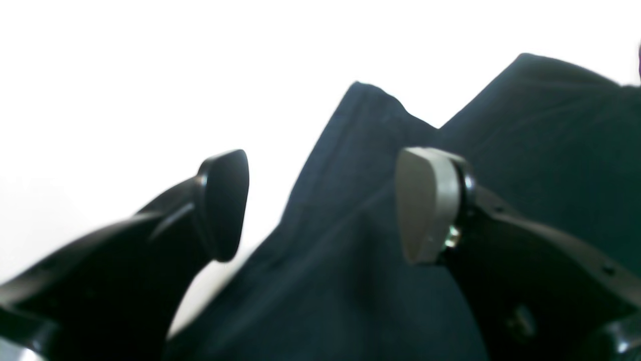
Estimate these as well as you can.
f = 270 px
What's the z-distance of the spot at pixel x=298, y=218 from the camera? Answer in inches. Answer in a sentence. The estimated depth of the spot at pixel x=298, y=218 from the camera is 6.7 in.
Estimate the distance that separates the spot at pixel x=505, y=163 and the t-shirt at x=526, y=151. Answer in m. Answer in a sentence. The vector from the spot at pixel x=505, y=163 to the t-shirt at x=526, y=151 has a length of 0.020 m.
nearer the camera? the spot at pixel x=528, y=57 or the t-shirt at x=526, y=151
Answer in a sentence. Between the spot at pixel x=528, y=57 and the t-shirt at x=526, y=151, the one more in the foreground is the t-shirt at x=526, y=151.
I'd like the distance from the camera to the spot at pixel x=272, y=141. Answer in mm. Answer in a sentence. Along the camera's viewing axis, the spot at pixel x=272, y=141 is 180 mm out.
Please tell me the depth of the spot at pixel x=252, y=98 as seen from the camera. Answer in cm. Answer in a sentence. In this image, the depth of the spot at pixel x=252, y=98 is roughly 18.5 cm.
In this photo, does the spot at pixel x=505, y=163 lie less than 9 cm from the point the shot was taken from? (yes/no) No
